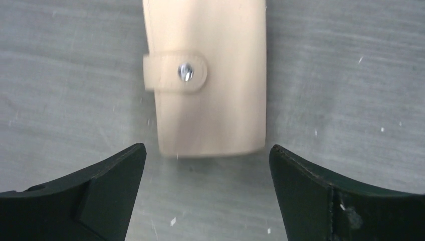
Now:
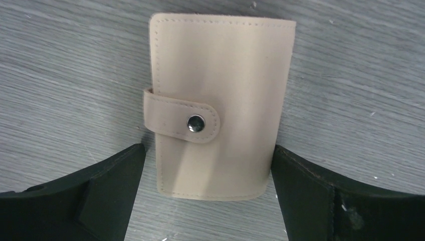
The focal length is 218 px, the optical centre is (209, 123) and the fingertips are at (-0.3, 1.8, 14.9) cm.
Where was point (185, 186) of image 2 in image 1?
[184, 143]
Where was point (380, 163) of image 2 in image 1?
[383, 112]
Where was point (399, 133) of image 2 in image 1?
[394, 77]
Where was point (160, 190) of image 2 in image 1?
[163, 152]
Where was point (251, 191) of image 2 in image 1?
[251, 147]
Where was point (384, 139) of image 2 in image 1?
[380, 85]
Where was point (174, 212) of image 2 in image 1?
[181, 187]
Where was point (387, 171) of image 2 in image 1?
[393, 121]
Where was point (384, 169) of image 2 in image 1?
[389, 119]
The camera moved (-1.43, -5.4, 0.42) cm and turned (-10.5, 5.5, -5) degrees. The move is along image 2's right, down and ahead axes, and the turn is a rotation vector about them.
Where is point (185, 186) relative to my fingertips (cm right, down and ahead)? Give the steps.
In image 1: (184, 143)
Lens distortion: small
Without the rotation = (184, 143) rotated by (10.5, -5.5, 5) degrees = (163, 100)
Disparity in y = 100 − 186 = -86 px
Pixels from centre = 100 − 123 = -23 px
Depth = (focal length × move down − pixels from centre × move ahead) ÷ disparity = (218 × (-5.4) − (-23) × 0.42) ÷ (-86) = (-1177.2 − (-9.66)) ÷ (-86) = -1167.54 ÷ (-86) = 13.6 cm
Right of the camera = (x − centre x) × depth ÷ focal length = (185 − 209) × 13.6 ÷ 218 = -1.5 cm
Down from the camera = (y − centre y) × depth ÷ focal length = (186 − 123) × 13.6 ÷ 218 = 3.9 cm
Offset = (right, down, depth) − fingertips = (-1.5, 3.9, 13.6) − (-0.3, 1.8, 14.9) = (-1.2, 2.1, -1.3) cm
Between the fingers? yes
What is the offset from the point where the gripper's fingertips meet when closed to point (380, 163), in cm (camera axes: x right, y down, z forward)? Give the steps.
In image 1: (383, 112)
Lens distortion: small
Without the rotation = (383, 112) rotated by (10.5, -5.5, 5) degrees = (356, 87)
Disparity in y = 87 − 163 = -76 px
Pixels from centre = 87 − 123 = -36 px
Depth = (focal length × move down − pixels from centre × move ahead) ÷ disparity = (218 × (-5.4) − (-36) × 0.42) ÷ (-76) = (-1177.2 − (-15.12)) ÷ (-76) = -1162.08 ÷ (-76) = 15.3 cm
Right of the camera ≈ 12.2 cm
Down from the camera ≈ 2.9 cm
Offset = (right, down, depth) − fingertips = (12.2, 2.9, 15.3) − (-0.3, 1.8, 14.9) = (12.5, 1.1, 0.4) cm
Between the fingers? no
